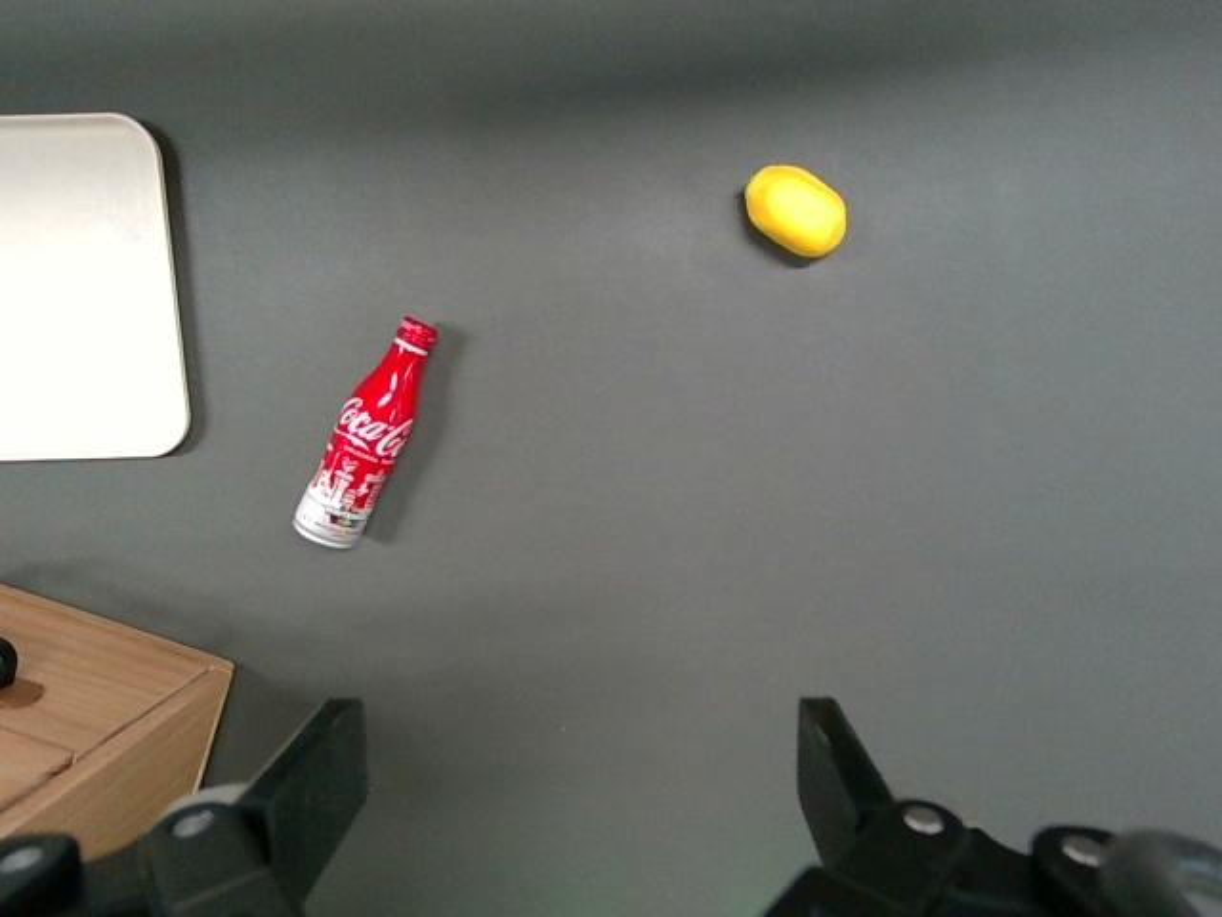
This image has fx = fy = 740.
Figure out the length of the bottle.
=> It measures roughly 187 mm.
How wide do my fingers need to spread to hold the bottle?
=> Around 52 mm across.
